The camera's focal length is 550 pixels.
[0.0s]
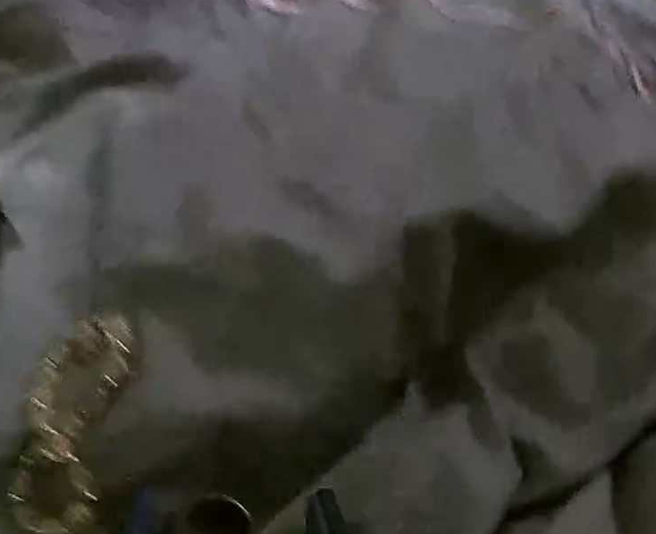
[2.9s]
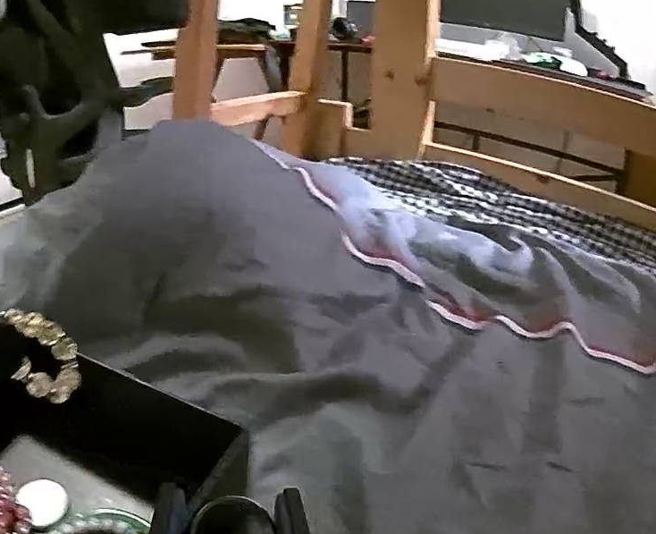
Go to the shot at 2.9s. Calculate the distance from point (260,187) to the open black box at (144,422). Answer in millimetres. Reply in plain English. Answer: I'd say 204 mm.
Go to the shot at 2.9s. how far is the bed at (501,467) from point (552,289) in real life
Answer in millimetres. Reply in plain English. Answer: The distance is about 222 mm.
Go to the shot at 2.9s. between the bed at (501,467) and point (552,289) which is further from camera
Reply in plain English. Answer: I think point (552,289).
